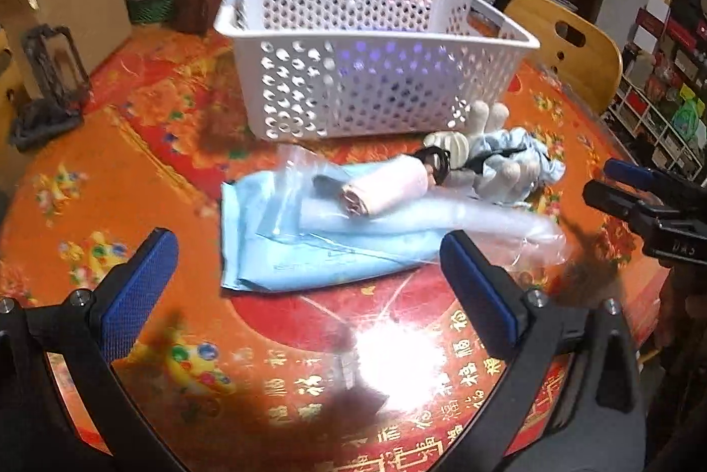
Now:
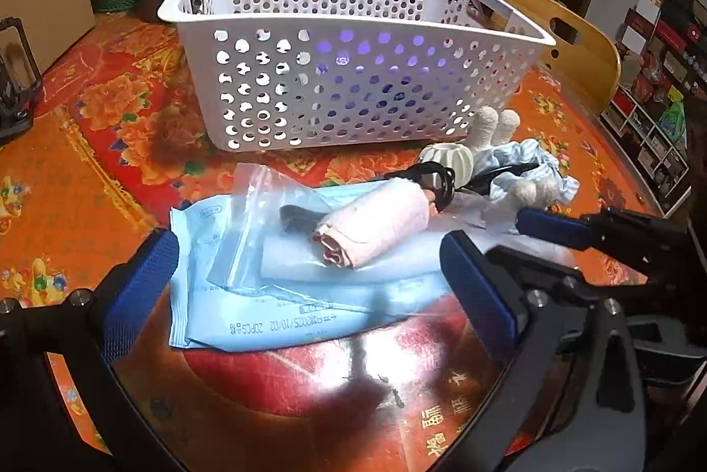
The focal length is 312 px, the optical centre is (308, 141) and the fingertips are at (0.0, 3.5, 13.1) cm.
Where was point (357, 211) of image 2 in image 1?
[372, 173]
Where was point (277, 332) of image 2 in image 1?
[310, 272]
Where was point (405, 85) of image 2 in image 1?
[409, 84]
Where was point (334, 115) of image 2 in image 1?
[353, 109]
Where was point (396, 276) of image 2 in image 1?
[403, 230]
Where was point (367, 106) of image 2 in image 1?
[380, 101]
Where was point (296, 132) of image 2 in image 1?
[323, 124]
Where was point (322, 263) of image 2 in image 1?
[346, 215]
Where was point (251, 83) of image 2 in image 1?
[288, 84]
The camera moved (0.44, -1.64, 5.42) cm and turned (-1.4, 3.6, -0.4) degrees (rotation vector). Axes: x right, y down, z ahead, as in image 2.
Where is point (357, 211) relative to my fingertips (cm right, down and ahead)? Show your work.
Same point in image 1: (372, 173)
Lens distortion: small
Corrected for the turn = (372, 173) rotated by (1.4, -3.6, 0.4) degrees = (351, 165)
Shift in y = 165 - 211 = -46 px
Pixels from centre = 165 - 141 = 24 px
Depth = (focal length × move down - pixels from centre × move ahead) / shift = (312 × (-1.64) - 24 × 5.42) / (-46) = (-511.68 - 130.08) / (-46) = -641.76 / (-46) = 14.0 cm
Right of the camera = (x - centre x) × depth / focal length = (357 - 308) × 14.0 / 312 = 2.2 cm
Down from the camera = (y - centre y) × depth / focal length = (211 - 141) × 14.0 / 312 = 3.1 cm
From the fingertips = (right, down, depth) - fingertips = (2.2, 3.1, 14.0) - (0.0, 3.5, 13.1) = (2.2, -0.4, 0.9) cm
Would the fingertips close on that exact spot? maybe
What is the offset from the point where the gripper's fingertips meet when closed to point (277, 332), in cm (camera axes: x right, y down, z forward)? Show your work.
Same point in image 1: (310, 272)
Lens distortion: too large to triangulate
Depth by eye ≈ 13.2 cm
Right of the camera ≈ -1.6 cm
Down from the camera ≈ 9.4 cm
From the fingertips = (right, down, depth) - fingertips = (-1.6, 9.4, 13.2) - (0.0, 3.5, 13.1) = (-1.6, 5.9, 0.1) cm
Would the fingertips close on that exact spot? no
